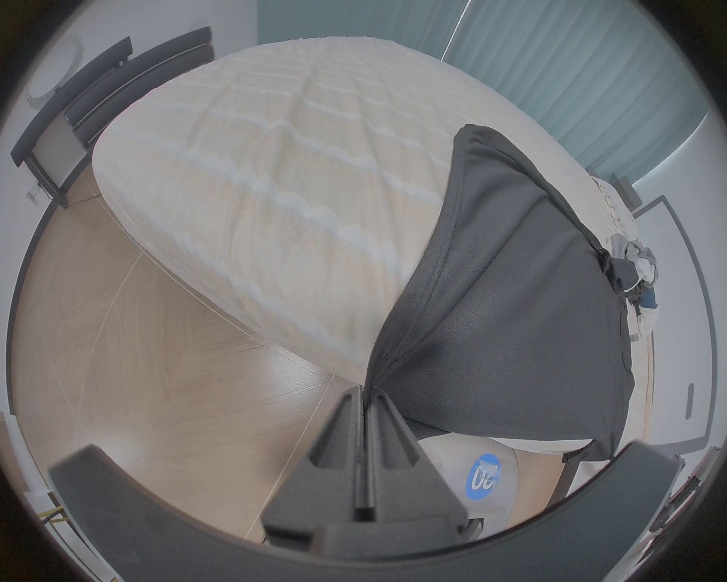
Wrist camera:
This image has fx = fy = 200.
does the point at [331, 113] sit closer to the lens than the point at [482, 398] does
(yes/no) No
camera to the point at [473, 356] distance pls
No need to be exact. Roughly 14 centimetres
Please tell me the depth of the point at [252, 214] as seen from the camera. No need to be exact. Roughly 13 centimetres
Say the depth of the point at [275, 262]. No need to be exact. Roughly 13 centimetres
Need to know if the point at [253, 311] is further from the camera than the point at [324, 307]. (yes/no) Yes
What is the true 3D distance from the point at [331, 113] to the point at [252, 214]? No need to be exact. Roughly 17 centimetres
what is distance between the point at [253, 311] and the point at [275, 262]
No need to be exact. Roughly 6 centimetres
